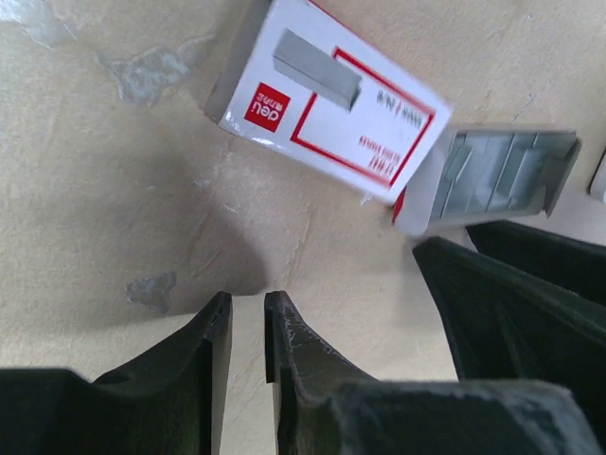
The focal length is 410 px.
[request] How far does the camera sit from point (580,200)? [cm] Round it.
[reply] 23 cm
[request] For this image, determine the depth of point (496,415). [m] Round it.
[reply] 0.03 m
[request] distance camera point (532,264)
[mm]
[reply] 170 mm
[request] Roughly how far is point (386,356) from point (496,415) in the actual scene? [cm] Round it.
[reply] 19 cm
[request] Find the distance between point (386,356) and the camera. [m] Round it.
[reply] 0.22 m
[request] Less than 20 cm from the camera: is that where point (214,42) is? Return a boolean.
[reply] true
